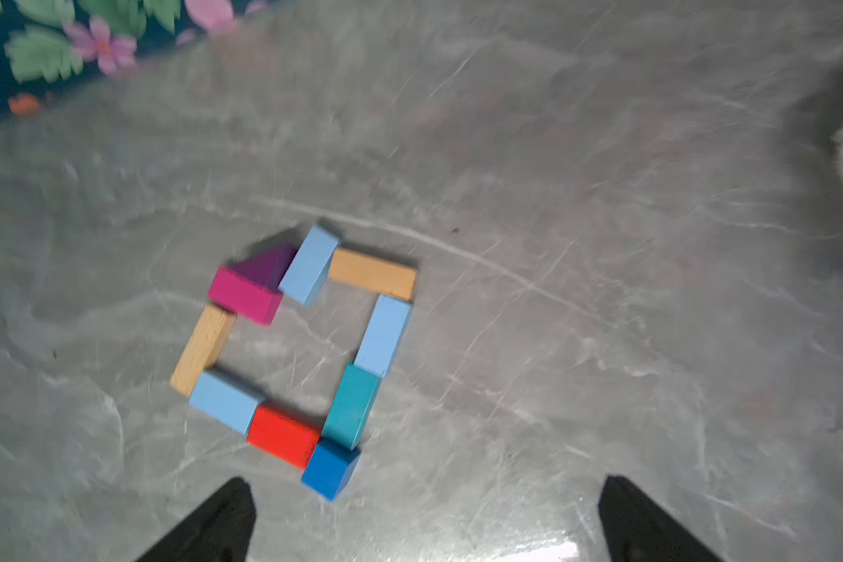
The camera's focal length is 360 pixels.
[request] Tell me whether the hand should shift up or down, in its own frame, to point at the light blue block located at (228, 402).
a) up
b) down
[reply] b
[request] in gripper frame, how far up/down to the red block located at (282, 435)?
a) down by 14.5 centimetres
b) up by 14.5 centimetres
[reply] a
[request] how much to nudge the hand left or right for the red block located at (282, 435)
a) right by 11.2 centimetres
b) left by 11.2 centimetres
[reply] b
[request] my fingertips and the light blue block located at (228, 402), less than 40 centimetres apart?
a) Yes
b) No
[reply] a
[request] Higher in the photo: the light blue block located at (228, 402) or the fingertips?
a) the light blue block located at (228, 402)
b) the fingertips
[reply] a
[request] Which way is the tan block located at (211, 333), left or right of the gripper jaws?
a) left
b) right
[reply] a
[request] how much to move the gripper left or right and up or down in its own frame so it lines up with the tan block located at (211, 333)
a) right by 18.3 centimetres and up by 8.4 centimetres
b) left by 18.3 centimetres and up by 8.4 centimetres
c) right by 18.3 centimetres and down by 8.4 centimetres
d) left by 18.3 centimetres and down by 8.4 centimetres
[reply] d
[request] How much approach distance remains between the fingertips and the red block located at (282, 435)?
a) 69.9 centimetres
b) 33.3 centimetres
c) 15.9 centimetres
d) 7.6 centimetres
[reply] c
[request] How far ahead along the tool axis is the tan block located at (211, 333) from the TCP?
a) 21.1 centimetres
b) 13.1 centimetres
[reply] a
